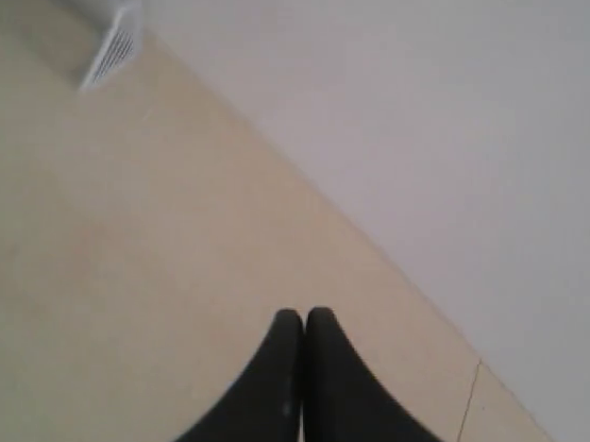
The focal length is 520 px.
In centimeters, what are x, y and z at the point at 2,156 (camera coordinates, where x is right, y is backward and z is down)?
(-23.9, -43.9, -5.3)

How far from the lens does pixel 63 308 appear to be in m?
0.42

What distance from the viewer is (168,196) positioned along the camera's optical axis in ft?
1.69

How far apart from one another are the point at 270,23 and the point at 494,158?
0.27 meters

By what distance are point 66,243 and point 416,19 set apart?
14.05 inches

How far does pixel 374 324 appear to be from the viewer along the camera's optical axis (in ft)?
1.99

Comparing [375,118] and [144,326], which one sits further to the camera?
[375,118]

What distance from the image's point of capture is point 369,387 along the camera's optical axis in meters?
0.08

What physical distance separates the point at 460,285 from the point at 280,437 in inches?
23.64

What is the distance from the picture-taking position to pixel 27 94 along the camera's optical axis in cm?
47.5

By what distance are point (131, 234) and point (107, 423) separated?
157 mm

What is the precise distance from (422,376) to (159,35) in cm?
49.9

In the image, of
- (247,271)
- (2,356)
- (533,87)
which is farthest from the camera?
(247,271)

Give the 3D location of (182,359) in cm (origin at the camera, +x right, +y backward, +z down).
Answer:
(-9.7, -45.8, 11.9)

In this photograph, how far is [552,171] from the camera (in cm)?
48.5

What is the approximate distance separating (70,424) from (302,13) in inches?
16.16

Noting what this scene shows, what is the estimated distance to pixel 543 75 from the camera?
438 mm

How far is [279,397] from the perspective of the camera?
8.0 cm

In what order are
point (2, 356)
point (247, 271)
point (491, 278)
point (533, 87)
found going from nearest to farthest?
point (2, 356) < point (533, 87) < point (247, 271) < point (491, 278)

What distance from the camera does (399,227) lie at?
0.63 metres

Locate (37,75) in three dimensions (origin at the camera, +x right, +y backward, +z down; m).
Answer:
(-0.236, -0.489, -0.133)

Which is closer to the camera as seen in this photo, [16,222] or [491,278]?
[16,222]

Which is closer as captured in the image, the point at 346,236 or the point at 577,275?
the point at 577,275
